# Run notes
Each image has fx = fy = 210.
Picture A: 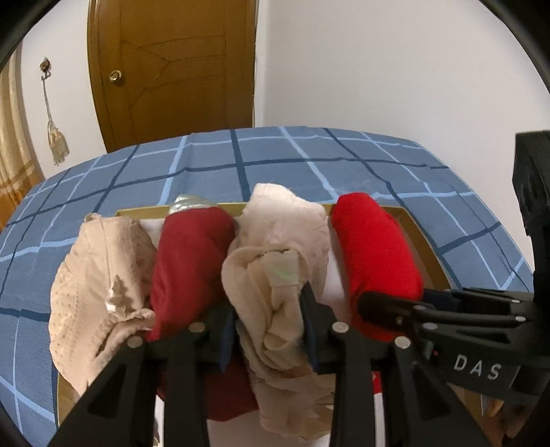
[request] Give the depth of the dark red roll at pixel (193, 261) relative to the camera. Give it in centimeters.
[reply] 11.2 centimetres
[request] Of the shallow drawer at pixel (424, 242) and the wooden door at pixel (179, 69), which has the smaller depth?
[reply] the shallow drawer
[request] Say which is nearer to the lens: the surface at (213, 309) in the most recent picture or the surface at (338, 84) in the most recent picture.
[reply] the surface at (213, 309) in the most recent picture
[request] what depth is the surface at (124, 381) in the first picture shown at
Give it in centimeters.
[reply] 4.4 centimetres
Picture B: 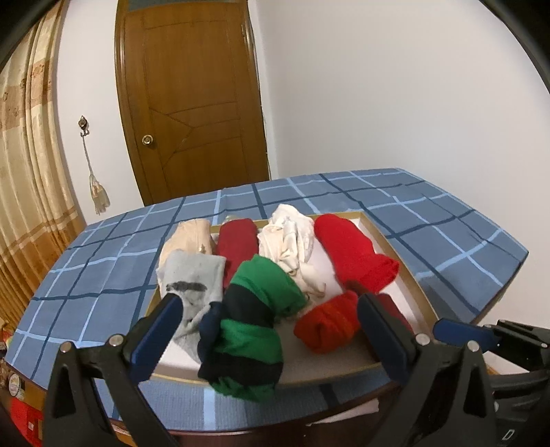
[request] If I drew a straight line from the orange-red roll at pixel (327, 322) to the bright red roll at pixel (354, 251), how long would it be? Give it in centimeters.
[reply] 11.4 centimetres
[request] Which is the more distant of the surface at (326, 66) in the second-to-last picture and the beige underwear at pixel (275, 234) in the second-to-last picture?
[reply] the surface at (326, 66) in the second-to-last picture
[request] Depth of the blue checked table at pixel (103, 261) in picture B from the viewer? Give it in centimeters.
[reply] 34.0 centimetres
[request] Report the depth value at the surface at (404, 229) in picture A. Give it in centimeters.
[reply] 19.7 centimetres
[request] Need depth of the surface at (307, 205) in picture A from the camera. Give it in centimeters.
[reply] 14.9 centimetres
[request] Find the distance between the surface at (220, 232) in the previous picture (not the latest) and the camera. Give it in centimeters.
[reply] 13.3 centimetres
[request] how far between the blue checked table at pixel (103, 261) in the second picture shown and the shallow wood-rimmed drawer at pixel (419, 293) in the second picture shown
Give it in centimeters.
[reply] 53.9 centimetres
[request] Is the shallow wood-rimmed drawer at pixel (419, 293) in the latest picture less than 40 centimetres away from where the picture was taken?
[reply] yep
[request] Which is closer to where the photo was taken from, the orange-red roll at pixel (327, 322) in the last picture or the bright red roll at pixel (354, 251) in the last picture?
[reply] the orange-red roll
